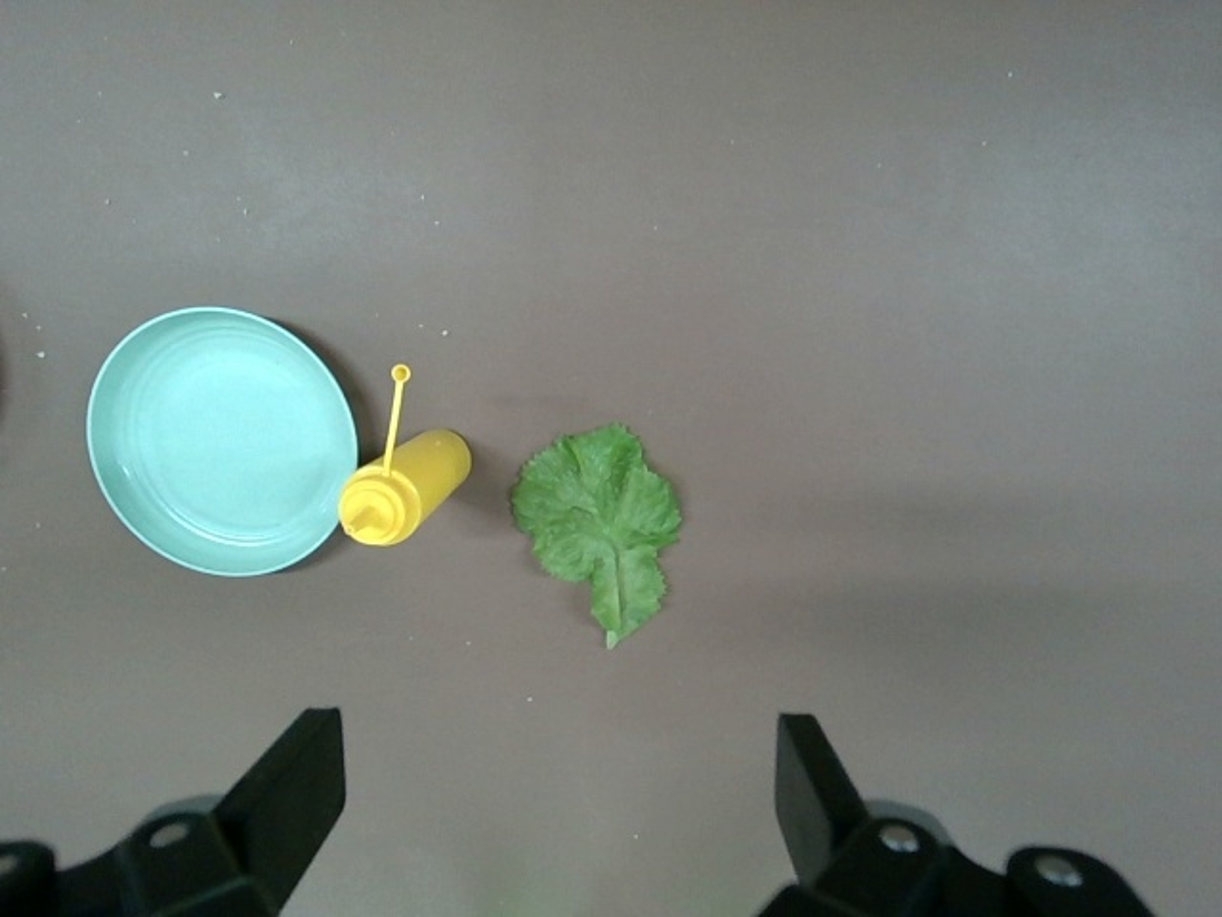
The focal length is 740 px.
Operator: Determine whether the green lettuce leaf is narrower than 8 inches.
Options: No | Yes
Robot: Yes
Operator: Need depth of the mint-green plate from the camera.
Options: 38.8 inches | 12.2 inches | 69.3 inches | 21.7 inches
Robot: 21.7 inches
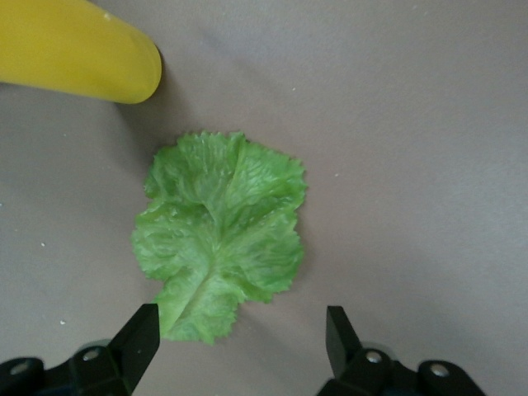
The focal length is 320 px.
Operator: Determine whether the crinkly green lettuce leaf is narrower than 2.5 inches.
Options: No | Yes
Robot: No
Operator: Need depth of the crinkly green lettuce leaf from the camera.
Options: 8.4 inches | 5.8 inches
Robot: 8.4 inches
